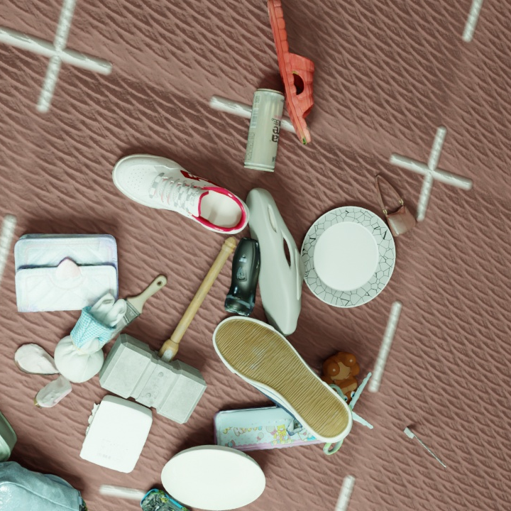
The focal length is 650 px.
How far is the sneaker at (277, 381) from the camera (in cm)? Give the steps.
Opposite edges: (219, 323), (351, 427)
True span across the line of sight ≈ 29.7 cm
Apparent span = √((351 − 219)² + (427 − 323)²) = 168 px
Depth = focal length × true span / apparent span = 650 × 29.7 / 168 = 114.9 cm
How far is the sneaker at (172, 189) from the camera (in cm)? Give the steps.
Opposite edges: (114, 166), (248, 217)
True span across the line of sight ≈ 23.8 cm
Apparent span = √((248 − 114)² + (217 − 166)²) = 143 px
Depth = focal length × true span / apparent span = 650 × 23.8 / 143 = 108.2 cm
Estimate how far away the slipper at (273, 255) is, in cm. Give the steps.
Opposite edges: (266, 189), (289, 335)
True span across the line of sight ≈ 26.0 cm
Apparent span = √((289 − 266)² + (335 − 189)²) = 148 px
Depth = focal length × true span / apparent span = 650 × 26.0 / 148 = 114.2 cm
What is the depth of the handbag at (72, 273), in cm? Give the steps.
Opposite edges: (14, 273), (118, 273)
True span across the line of sight ≈ 16.9 cm
Apparent span = 118 − 14 = 104 px
Depth = focal length × true span / apparent span = 650 × 16.9 / 104 = 105.6 cm
